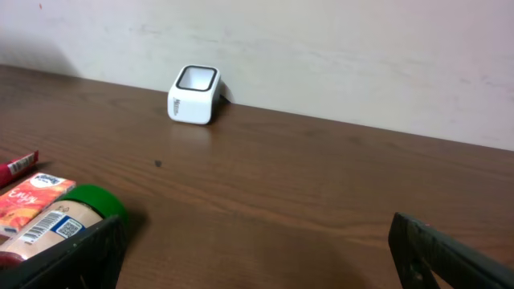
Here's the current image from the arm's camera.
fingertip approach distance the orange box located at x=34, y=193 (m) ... 0.164
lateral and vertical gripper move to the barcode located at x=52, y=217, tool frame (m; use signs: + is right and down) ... (-0.168, 0.074)
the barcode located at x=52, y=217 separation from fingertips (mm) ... 207
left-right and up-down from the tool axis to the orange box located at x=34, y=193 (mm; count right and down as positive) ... (-245, 99)
